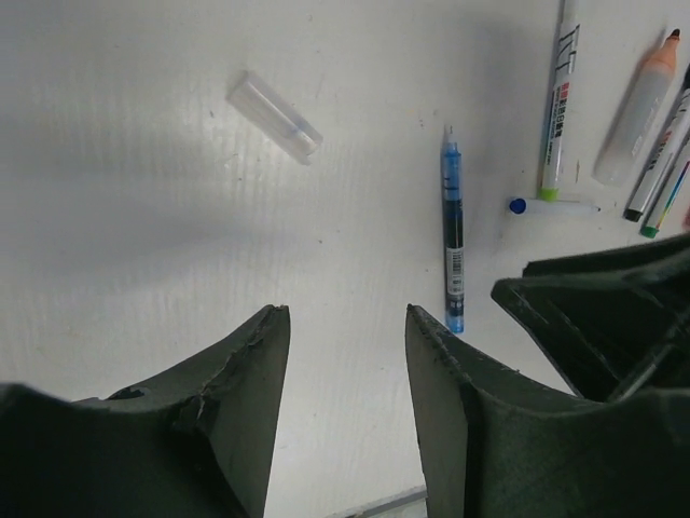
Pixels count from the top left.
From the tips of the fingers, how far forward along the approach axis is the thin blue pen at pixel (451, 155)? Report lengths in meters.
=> 0.107 meters
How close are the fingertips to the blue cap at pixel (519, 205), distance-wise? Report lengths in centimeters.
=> 15.8 centimeters
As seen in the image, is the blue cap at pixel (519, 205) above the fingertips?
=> Yes
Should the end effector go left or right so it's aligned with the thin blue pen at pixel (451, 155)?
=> Right
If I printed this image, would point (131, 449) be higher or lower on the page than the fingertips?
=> Lower
